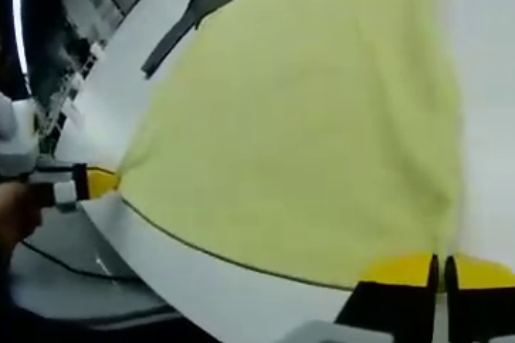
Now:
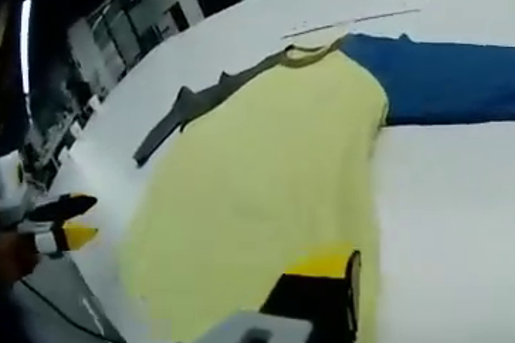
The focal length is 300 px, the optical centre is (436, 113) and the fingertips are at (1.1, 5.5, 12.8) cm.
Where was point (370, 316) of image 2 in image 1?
[456, 172]
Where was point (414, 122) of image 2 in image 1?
out of view
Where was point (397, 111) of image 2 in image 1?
out of view
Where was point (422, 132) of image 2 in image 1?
out of view
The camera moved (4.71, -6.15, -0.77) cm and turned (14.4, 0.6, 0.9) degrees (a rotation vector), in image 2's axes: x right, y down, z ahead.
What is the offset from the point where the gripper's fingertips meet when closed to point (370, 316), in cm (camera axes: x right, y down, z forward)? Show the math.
In image 1: (456, 172)
Lens distortion: too large to triangulate
Estimated depth ≈ 14.6 cm
Right of the camera ≈ -3.9 cm
Down from the camera ≈ 12.1 cm
Offset = (right, down, depth) − fingertips = (-3.9, 12.1, 14.6) − (1.1, 5.5, 12.8) = (-5.0, 6.6, 1.8) cm
Between the fingers? no
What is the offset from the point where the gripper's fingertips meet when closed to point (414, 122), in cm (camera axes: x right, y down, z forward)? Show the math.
In image 1: out of view, so can't triangulate
Estimated depth ≈ 27.1 cm
Right of the camera = (x − centre x) × depth / focal length = (414 − 436) × 27.1 / 300 = -2.0 cm
Down from the camera = (y − centre y) × depth / focal length = (122 − 113) × 27.1 / 300 = 0.8 cm
Offset = (right, down, depth) − fingertips = (-2.0, 0.8, 27.1) − (1.1, 5.5, 12.8) = (-3.1, -4.7, 14.3) cm
Between the fingers? no
